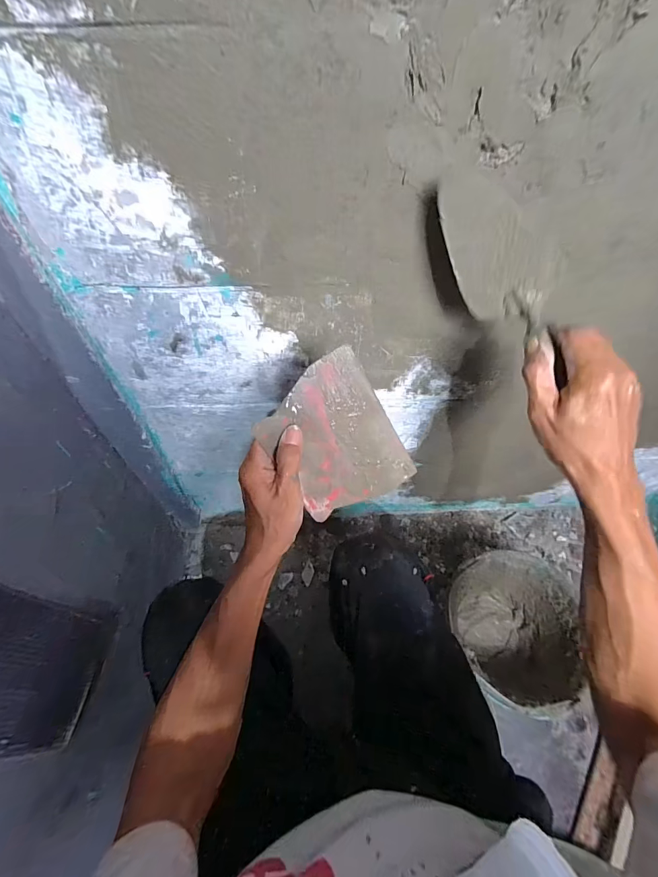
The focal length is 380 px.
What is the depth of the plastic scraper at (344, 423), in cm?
41.0
